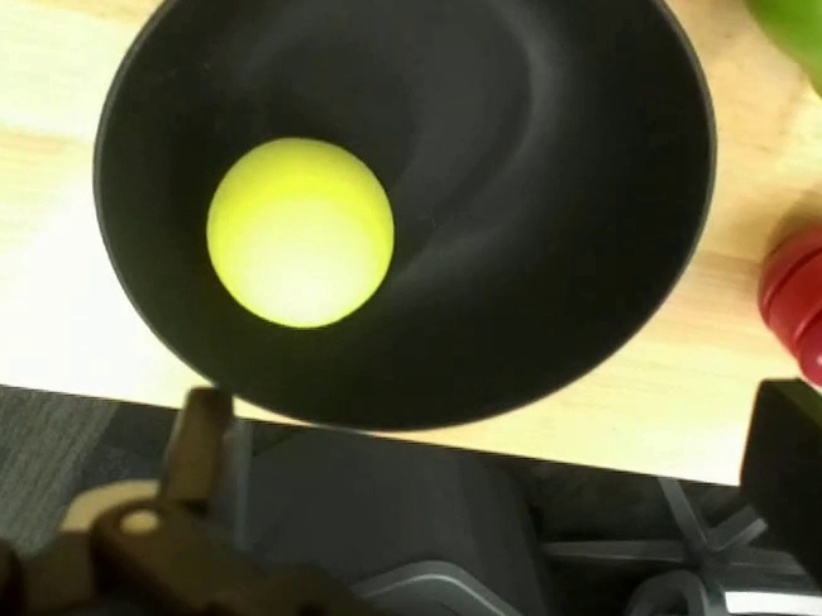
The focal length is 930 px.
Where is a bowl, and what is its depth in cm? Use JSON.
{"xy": [568, 199], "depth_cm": 29.9}
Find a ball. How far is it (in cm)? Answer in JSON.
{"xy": [299, 232], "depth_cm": 26.3}
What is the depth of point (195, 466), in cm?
12.9
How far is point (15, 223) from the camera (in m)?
0.33
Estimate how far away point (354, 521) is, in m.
1.40
